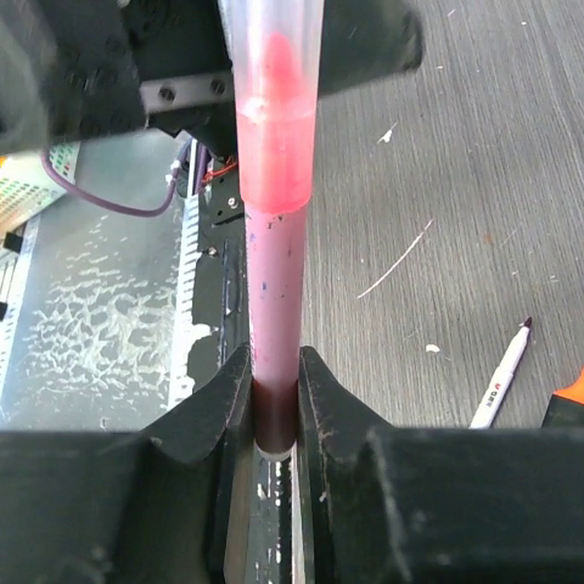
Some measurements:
How far is the orange highlighter from my fingertips? Answer: about 18.9 cm
